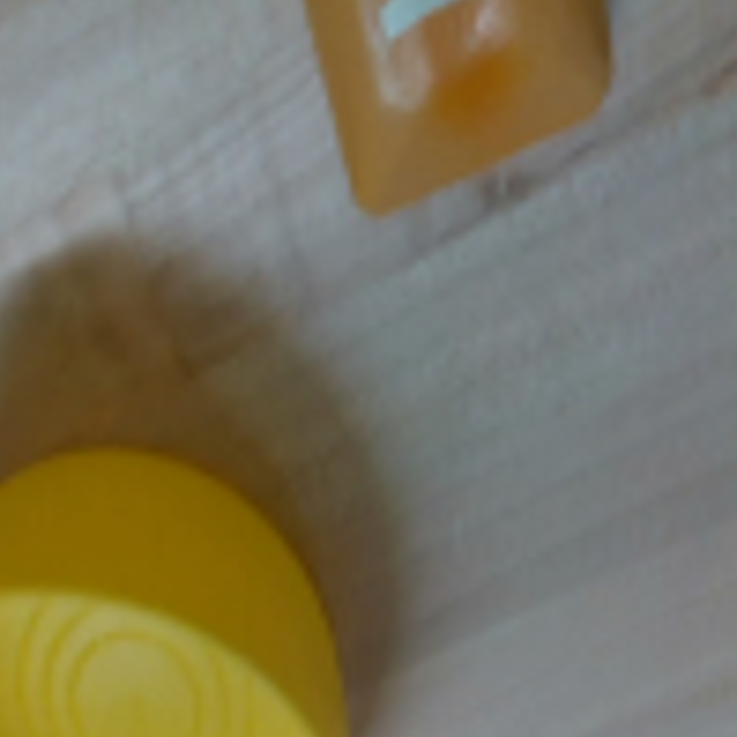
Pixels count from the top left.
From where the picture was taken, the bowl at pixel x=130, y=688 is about 21.1 cm away.
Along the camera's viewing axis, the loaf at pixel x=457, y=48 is 14.3 cm out.
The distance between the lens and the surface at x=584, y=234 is 17.8 cm.
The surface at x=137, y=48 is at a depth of 16.8 cm.
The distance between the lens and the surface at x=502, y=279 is 18.1 cm.
